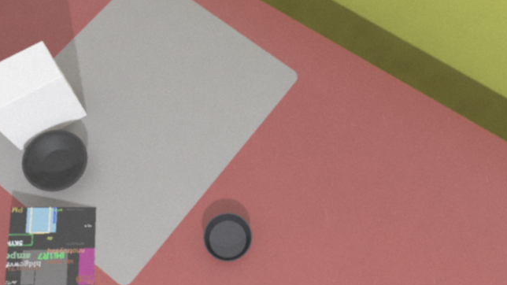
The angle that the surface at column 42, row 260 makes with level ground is 11°.
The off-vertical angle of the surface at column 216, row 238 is 90°.
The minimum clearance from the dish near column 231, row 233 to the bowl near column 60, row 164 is 17.9 cm.
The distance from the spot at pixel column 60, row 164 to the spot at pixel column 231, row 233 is 25.6 cm.
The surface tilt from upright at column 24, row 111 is 0°.
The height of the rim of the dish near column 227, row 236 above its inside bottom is 1.6 cm.
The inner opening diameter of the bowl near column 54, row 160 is 8.1 cm.
